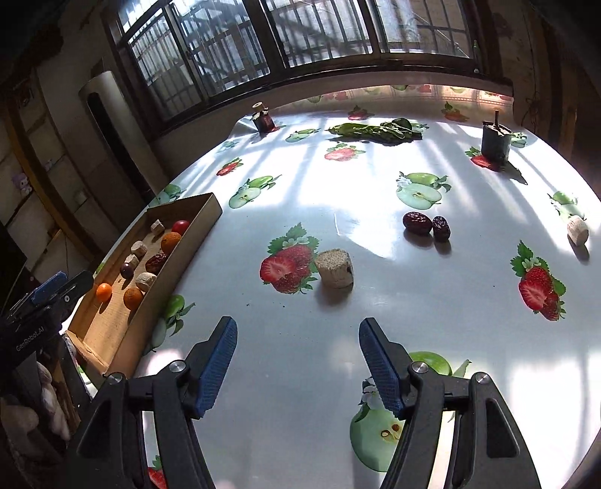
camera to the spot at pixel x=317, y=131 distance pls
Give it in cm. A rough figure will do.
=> The camera is 51 centimetres from the spot at pixel x=317, y=131.
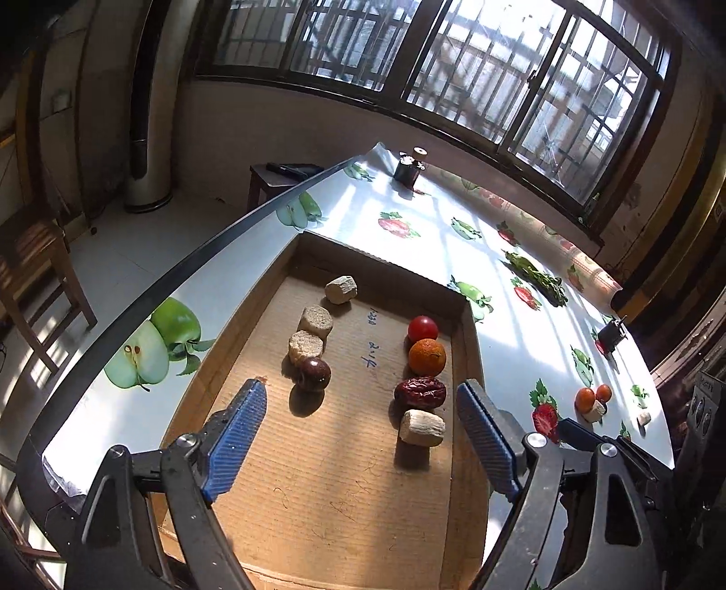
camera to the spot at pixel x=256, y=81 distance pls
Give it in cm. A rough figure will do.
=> The camera is 106 centimetres from the spot at pixel x=256, y=81.
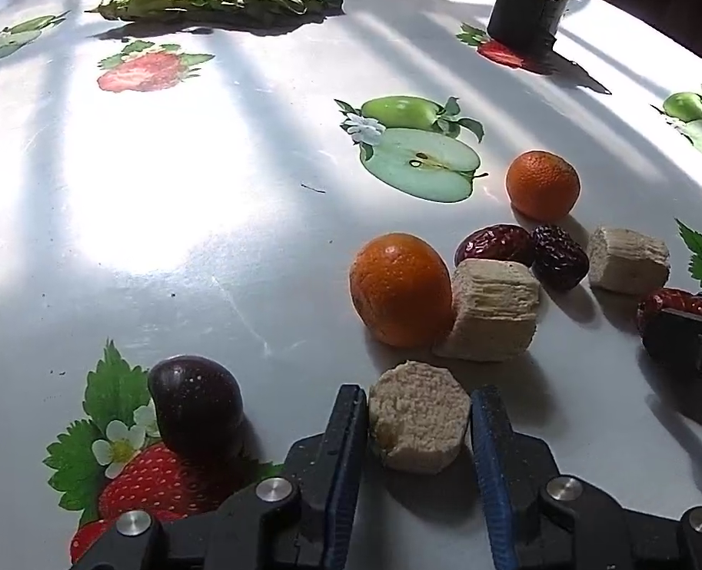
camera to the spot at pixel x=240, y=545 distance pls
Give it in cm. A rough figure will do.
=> The camera is 7 centimetres from the spot at pixel x=240, y=545.
